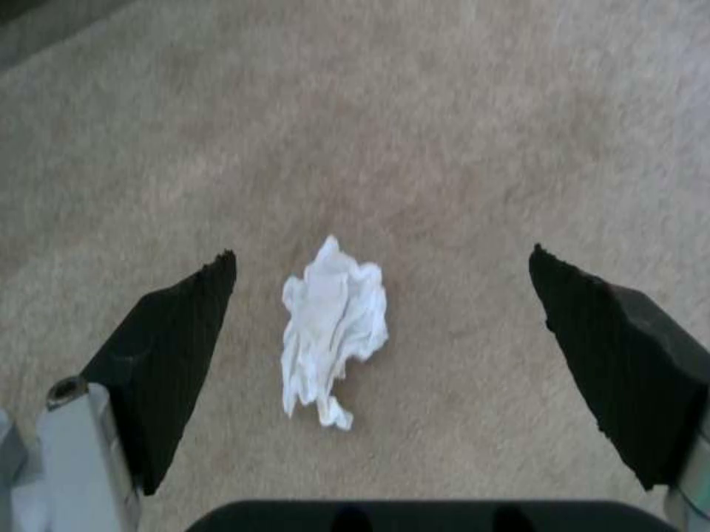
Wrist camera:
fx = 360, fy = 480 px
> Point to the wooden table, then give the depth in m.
Not found.
> Tell me whether the spot at (x=83, y=103) is closer to the camera than the spot at (x=97, y=222).
No.
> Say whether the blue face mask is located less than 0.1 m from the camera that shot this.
Blue face mask not found.
> tissue visible?
Yes.
> Along the viewing direction, how far away is the spot at (x=236, y=372)?
0.305 m.
